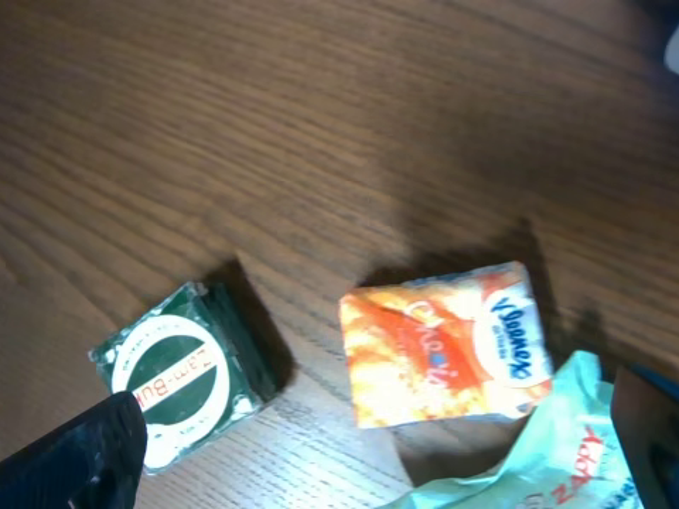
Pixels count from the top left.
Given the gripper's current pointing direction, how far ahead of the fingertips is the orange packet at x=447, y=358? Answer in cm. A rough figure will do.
The orange packet at x=447, y=358 is 6cm ahead.
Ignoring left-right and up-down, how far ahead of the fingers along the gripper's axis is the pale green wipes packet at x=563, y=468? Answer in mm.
Still 44mm.
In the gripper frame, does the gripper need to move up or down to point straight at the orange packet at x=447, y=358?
Move the gripper down.
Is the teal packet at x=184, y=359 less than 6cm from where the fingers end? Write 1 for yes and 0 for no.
0
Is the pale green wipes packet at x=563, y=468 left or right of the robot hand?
Right.
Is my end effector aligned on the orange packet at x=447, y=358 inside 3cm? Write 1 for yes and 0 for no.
0
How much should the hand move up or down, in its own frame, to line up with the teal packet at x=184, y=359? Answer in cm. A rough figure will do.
Go 5cm down.
